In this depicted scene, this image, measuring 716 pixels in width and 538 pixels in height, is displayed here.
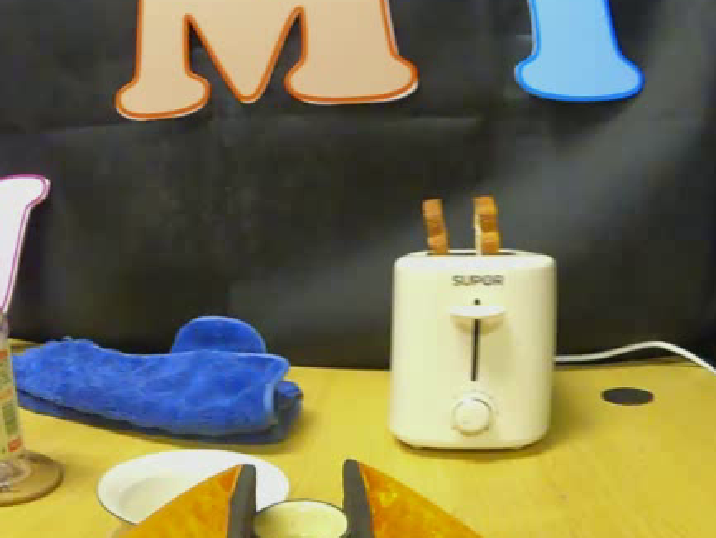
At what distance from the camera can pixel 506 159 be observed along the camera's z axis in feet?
2.002

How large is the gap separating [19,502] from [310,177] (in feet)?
1.662

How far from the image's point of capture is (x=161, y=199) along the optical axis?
25.47 inches

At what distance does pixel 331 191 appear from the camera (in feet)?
2.105

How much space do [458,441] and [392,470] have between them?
0.188ft

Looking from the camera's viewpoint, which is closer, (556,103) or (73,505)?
(73,505)

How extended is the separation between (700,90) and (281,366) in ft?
1.974

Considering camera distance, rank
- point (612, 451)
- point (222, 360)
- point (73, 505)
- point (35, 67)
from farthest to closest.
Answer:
point (35, 67)
point (222, 360)
point (612, 451)
point (73, 505)

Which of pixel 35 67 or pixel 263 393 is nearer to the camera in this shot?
pixel 263 393

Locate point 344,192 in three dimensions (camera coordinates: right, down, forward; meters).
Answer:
(-0.015, -0.105, 0.641)

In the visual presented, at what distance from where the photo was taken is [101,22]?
23.80 inches

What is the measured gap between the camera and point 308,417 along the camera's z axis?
0.500m

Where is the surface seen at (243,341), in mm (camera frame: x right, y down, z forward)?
(-124, 92, 573)

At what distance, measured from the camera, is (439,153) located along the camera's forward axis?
61.8 centimetres

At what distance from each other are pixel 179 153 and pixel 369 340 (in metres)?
0.366

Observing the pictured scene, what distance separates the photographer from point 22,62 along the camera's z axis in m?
0.626

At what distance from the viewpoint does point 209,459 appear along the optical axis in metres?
0.261

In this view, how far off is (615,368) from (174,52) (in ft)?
2.357

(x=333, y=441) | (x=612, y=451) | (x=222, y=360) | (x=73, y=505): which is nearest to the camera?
(x=73, y=505)

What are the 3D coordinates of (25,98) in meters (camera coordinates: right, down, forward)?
(-0.481, -0.278, 0.631)

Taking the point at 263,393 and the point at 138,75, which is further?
the point at 138,75

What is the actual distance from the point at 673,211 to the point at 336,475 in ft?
1.642

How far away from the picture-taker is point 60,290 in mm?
683
